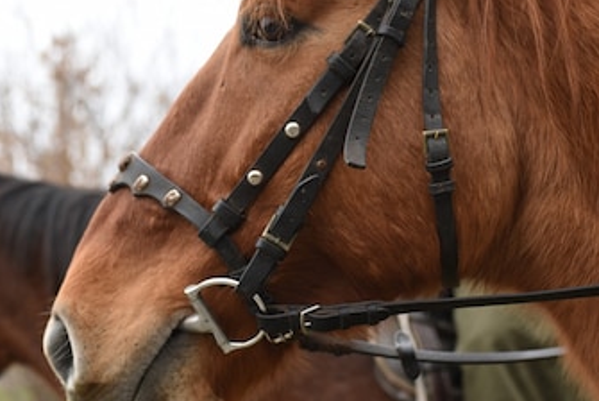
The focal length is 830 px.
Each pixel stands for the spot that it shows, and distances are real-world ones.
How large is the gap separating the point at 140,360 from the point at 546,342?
56.9 inches

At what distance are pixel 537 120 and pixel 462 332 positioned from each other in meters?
1.47

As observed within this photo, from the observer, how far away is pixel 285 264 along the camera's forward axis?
70.6 inches

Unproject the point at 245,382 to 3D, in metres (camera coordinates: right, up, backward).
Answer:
(-0.13, -0.42, -1.94)

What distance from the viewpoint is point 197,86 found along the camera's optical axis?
191 cm

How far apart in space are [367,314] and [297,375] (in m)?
1.49

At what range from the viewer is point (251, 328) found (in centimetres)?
184

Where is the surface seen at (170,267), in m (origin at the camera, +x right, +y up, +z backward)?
(-0.28, -0.15, -1.80)

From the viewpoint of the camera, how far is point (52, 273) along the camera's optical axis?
11.7ft

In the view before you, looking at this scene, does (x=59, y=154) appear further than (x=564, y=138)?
Yes

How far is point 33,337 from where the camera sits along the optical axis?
3.77 m

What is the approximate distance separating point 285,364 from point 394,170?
1.98ft

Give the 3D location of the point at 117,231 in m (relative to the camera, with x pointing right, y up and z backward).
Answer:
(-0.41, -0.07, -1.86)

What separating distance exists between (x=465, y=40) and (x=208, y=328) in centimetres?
82

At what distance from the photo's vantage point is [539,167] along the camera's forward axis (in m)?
1.74

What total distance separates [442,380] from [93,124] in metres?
8.04

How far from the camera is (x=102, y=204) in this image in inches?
77.1

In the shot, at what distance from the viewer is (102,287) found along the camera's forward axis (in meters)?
1.79

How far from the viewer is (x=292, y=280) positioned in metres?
1.82

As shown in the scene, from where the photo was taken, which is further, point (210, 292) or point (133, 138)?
point (133, 138)

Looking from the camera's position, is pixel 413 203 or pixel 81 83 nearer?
pixel 413 203
